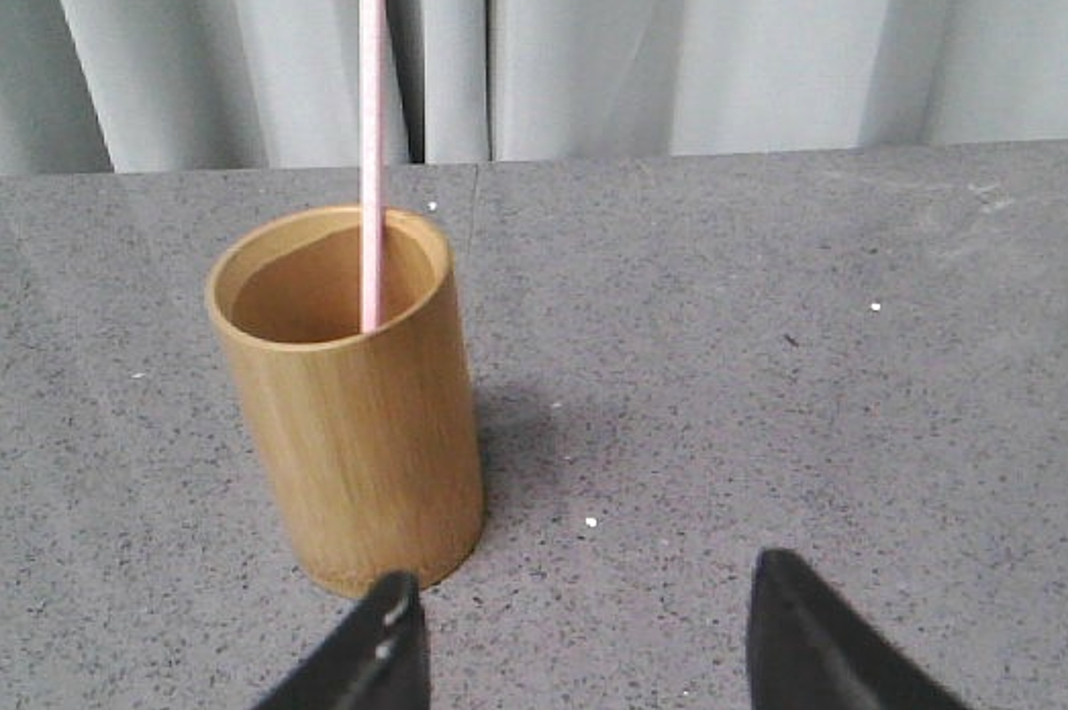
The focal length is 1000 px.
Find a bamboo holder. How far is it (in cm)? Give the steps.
Location: (362, 425)
Edge pixels: (243, 415), (467, 383)
Apparent size = √((467 - 243)² + (415 - 383)²) = 226 px
True size ≈ 7.5 cm
Distance from the camera = focal length · true size / apparent size = 1000 · 7.5 / 226 = 33.2 cm
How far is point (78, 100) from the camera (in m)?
0.66
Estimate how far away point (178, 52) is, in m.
0.62
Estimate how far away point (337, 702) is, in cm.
8.3
